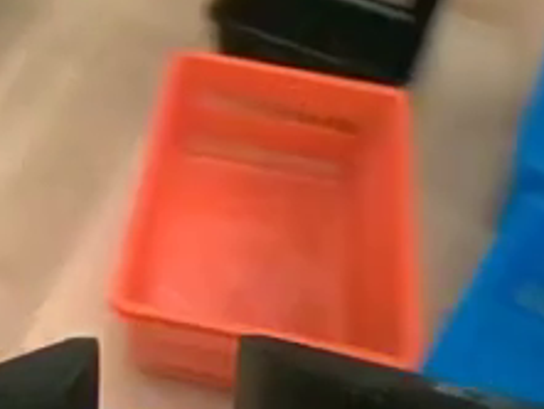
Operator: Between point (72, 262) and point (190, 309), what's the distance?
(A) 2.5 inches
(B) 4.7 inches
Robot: A
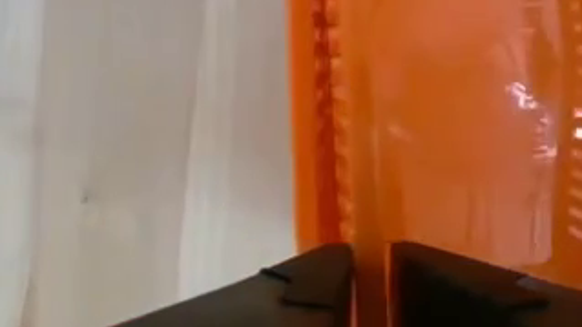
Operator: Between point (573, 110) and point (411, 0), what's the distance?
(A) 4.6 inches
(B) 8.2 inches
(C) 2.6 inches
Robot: C
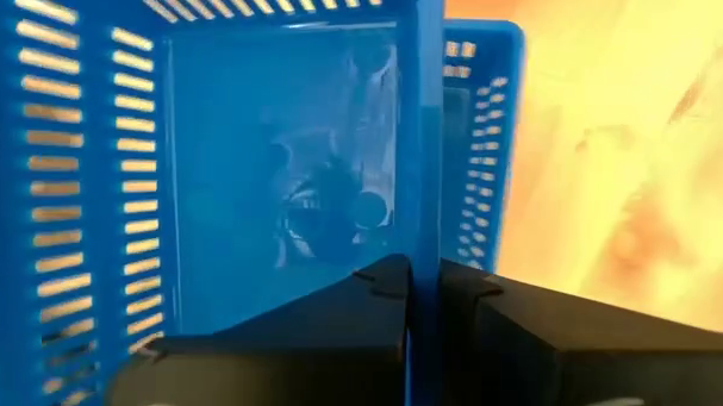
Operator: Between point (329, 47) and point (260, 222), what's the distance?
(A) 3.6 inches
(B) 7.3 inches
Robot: A
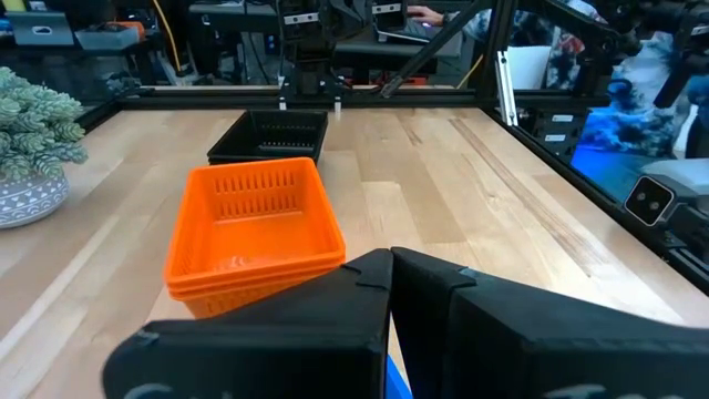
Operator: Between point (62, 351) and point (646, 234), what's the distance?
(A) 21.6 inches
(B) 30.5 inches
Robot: A
